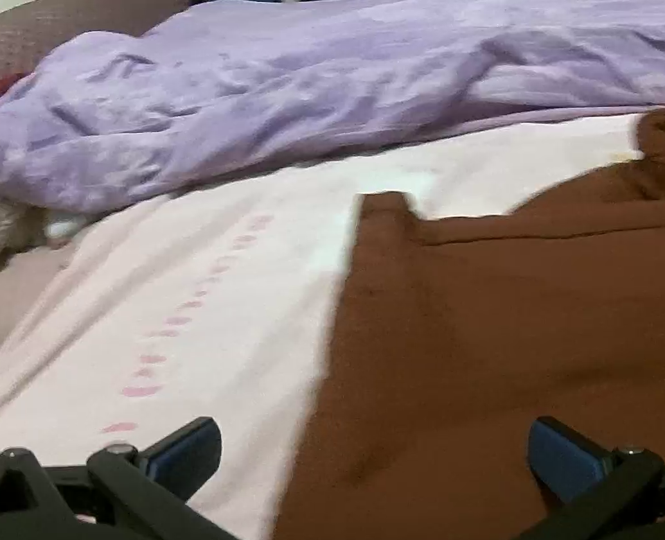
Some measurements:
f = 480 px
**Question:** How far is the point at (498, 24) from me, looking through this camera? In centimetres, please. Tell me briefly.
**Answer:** Close to 58.2 cm.

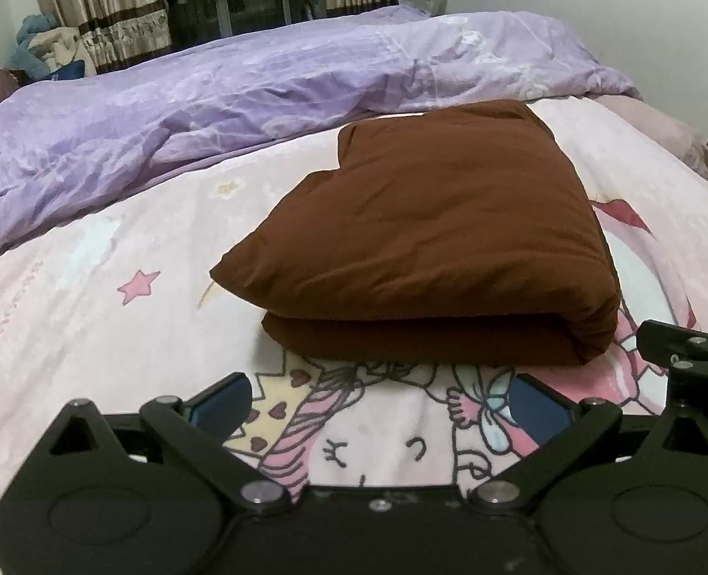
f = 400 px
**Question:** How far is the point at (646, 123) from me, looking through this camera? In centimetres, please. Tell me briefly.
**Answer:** Close to 60.8 cm.

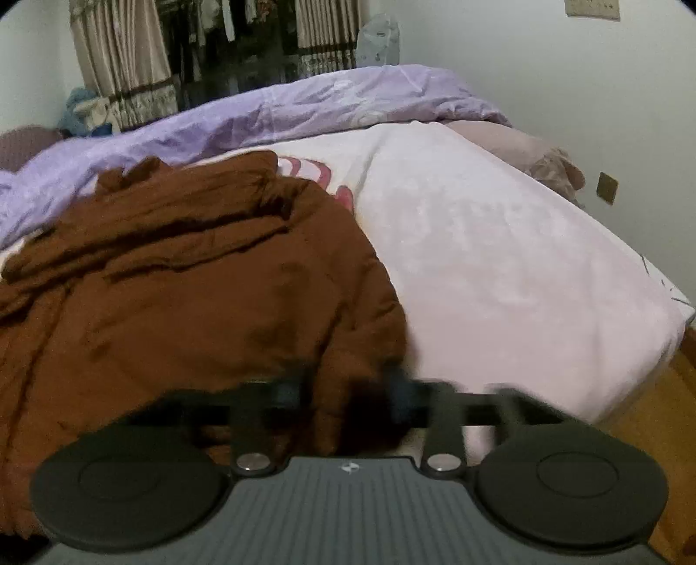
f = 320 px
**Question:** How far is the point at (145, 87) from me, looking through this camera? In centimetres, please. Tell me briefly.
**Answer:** Close to 176.1 cm.

